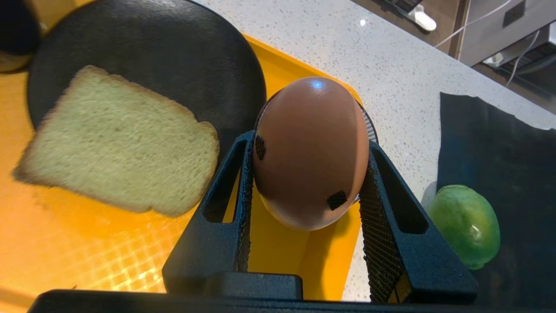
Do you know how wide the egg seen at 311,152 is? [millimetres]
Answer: 39
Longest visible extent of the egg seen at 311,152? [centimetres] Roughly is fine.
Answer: 6
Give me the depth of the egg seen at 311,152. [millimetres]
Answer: 87
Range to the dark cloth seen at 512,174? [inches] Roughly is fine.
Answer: 15
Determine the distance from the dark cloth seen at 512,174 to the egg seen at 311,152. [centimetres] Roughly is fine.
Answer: 43
